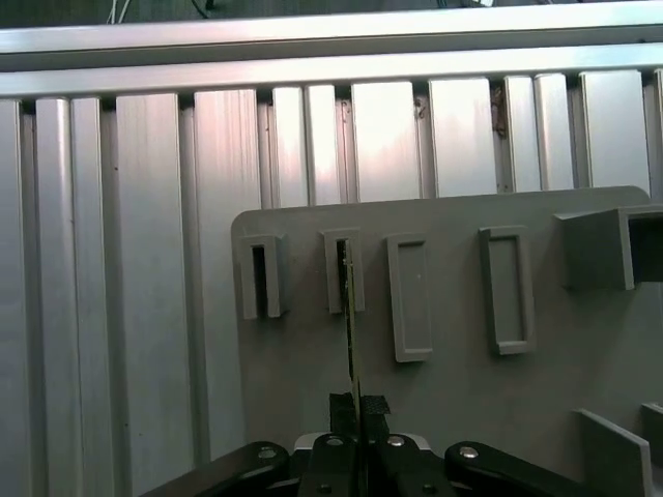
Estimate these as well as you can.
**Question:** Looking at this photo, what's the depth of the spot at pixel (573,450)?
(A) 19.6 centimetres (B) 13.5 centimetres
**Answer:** A

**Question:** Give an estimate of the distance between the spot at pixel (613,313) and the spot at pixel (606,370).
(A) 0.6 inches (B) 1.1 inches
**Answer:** B

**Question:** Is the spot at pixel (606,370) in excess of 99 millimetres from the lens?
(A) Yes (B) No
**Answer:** A

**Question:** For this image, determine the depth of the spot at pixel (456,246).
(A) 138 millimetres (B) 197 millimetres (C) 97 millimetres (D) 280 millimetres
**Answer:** B

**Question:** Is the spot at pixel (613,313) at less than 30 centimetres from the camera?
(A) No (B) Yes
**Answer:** B

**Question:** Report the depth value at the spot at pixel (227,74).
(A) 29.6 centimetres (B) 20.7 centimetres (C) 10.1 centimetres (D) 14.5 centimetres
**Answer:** B

